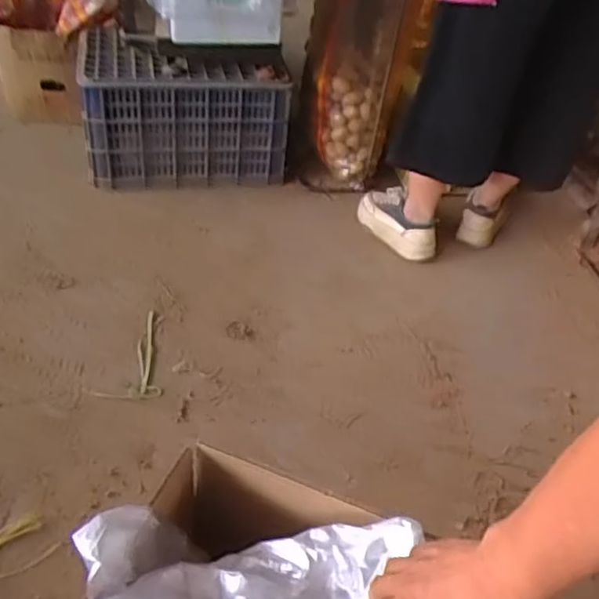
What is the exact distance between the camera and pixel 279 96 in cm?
154.8

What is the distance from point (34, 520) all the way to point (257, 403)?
0.414 m

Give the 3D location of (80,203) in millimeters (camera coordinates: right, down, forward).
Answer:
(-523, -229, 1490)

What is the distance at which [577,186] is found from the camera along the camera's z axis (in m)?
1.562

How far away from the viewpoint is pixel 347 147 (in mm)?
1647

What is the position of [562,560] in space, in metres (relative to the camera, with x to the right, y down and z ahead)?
(0.173, 0.172, 0.411)

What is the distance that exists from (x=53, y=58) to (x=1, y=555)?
1299 millimetres

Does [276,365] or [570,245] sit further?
[570,245]

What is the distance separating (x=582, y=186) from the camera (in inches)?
61.48

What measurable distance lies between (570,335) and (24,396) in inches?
44.88

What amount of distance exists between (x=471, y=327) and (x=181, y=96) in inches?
33.55

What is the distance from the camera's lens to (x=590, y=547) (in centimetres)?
39.7

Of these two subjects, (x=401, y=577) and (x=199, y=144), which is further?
(x=199, y=144)

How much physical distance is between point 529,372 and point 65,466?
914 mm

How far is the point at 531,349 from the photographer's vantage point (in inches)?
53.35

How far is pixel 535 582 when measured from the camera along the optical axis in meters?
0.426

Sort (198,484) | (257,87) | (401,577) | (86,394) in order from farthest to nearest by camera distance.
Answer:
1. (257,87)
2. (86,394)
3. (198,484)
4. (401,577)

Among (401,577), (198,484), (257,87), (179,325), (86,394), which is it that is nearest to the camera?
(401,577)

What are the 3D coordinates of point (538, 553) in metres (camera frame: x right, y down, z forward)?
(0.160, 0.170, 0.419)

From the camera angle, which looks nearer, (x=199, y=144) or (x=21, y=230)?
(x=21, y=230)

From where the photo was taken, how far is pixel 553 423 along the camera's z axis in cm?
119.4

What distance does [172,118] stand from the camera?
59.24 inches

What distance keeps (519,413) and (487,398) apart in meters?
0.065
